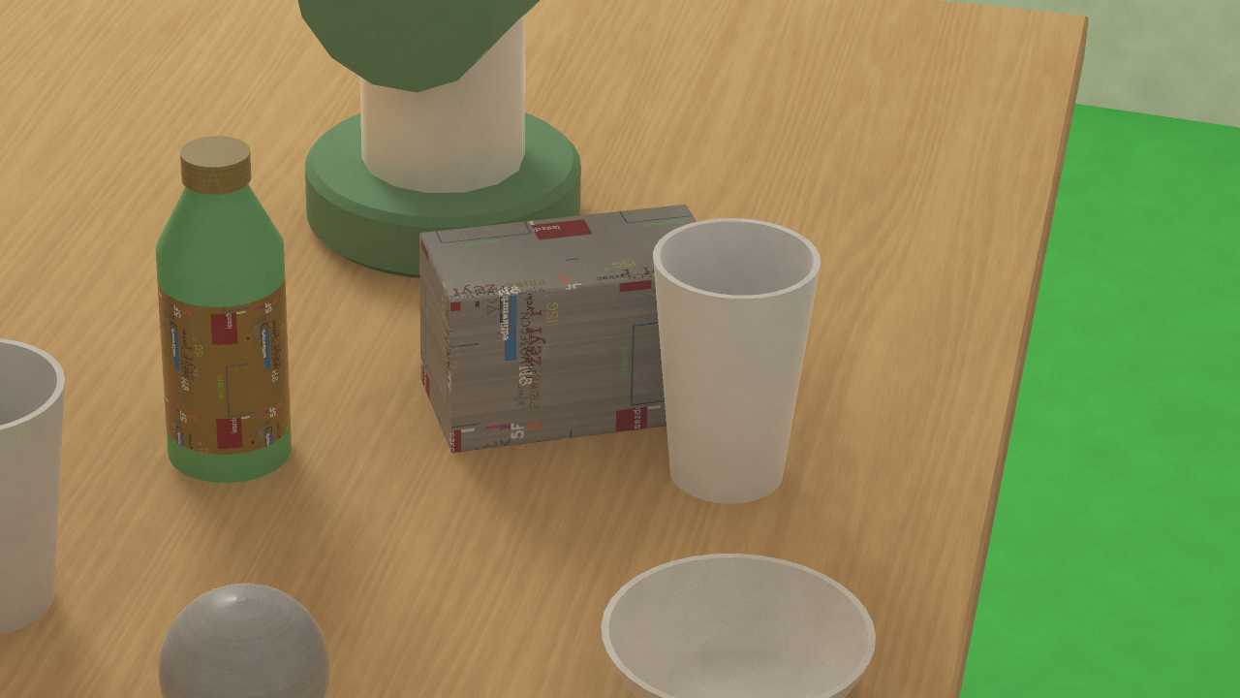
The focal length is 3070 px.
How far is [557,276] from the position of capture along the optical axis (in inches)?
54.36

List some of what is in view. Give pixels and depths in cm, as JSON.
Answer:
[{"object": "cup", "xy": [731, 351], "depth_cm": 132.0}, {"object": "bottle", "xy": [223, 321], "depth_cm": 133.3}]

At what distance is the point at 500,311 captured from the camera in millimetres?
1369

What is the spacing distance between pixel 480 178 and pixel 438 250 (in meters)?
0.154

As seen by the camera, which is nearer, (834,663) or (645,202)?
(834,663)

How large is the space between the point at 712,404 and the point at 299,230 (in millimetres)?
329

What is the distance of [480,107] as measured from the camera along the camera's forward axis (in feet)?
5.012

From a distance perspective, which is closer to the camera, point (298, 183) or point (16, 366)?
point (16, 366)

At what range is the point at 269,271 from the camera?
1.334 meters

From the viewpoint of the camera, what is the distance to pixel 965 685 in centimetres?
273.3

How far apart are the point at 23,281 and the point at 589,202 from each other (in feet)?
0.974

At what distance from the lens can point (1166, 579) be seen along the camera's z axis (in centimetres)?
288.5

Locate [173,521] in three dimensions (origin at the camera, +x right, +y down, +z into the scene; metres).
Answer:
(-0.196, 0.075, 1.347)

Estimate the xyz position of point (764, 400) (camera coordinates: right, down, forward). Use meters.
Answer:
(0.063, 0.023, 1.339)

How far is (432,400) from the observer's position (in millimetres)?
1431

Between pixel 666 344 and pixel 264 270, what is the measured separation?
0.581 ft

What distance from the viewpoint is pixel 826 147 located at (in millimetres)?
1677
